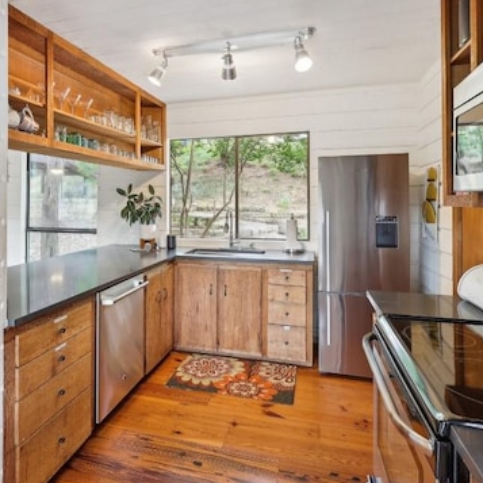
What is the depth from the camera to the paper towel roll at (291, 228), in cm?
358.0
